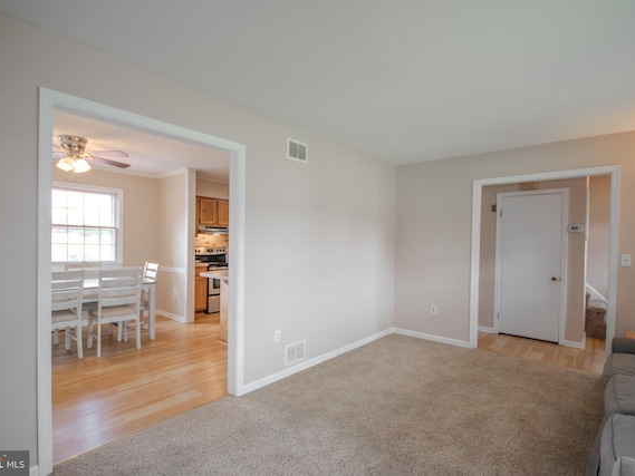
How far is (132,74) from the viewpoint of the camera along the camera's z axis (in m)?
2.23

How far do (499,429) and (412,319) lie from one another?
99.3 inches

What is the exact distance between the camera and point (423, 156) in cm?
460

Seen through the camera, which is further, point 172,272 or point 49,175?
point 172,272

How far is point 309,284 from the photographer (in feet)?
12.1

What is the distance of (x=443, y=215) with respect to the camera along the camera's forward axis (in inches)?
185

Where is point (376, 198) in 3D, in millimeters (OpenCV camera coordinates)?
(849, -564, 4778)

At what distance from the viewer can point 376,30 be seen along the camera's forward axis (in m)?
1.87

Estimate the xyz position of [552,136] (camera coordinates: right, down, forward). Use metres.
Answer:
(2.56, -1.11, 3.66)

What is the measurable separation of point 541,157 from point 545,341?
8.71 feet

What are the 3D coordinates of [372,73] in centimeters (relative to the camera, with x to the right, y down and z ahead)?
(39, -118, 235)

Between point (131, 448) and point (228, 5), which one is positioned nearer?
point (228, 5)

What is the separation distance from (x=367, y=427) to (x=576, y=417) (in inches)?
66.6

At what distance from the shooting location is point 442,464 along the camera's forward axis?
206 centimetres

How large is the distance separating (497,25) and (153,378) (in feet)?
13.0

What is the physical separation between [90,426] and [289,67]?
117 inches

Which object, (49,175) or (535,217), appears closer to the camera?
(49,175)

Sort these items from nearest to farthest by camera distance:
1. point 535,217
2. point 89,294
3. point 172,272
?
point 89,294 < point 535,217 < point 172,272

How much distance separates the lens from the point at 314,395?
2.96 m

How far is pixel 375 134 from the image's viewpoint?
3716mm

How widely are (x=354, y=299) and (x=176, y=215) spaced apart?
3504 millimetres

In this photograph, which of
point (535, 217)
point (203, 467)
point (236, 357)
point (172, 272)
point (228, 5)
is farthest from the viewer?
point (172, 272)

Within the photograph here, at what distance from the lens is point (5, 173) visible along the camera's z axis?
174 cm
